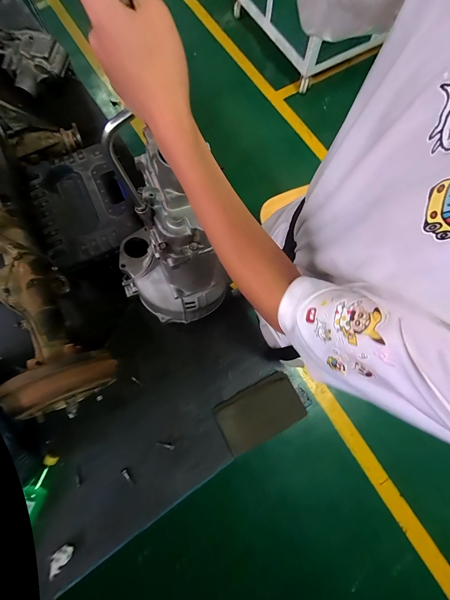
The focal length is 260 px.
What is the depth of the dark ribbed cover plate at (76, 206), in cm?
75.7
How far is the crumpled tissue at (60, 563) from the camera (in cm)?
59.1
